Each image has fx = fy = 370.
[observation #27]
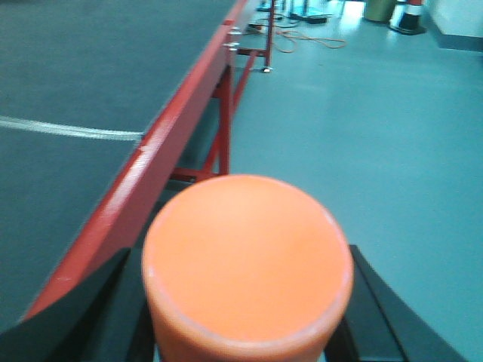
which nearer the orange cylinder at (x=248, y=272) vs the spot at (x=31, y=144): The orange cylinder at (x=248, y=272).
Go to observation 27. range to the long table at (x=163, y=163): 0.669 m.
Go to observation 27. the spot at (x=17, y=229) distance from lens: 0.451 m.
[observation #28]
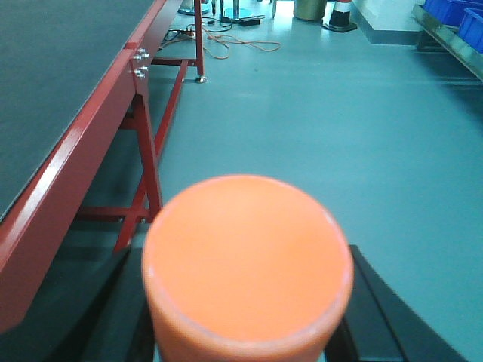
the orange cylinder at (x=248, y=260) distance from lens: 0.086 m.
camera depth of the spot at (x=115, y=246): 1.304 m.
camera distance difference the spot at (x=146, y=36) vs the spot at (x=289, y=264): 0.841 m.
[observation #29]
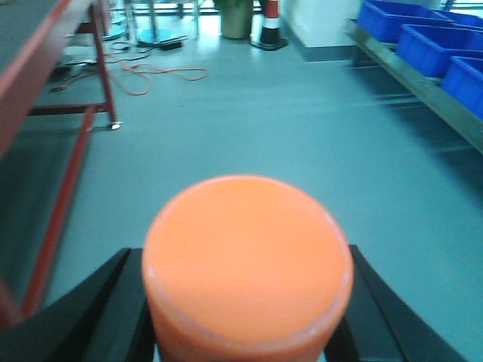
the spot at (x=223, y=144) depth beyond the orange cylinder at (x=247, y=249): 1.941 m.
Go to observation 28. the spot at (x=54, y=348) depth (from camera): 0.069 m.
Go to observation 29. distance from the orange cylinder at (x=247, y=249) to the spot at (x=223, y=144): 1.946 m.
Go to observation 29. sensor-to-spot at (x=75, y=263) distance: 1.363 m.
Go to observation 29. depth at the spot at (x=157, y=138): 2.070 m.
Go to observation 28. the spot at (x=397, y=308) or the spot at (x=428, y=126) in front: The spot at (x=397, y=308).
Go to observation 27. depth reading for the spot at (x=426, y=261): 1.381 m.
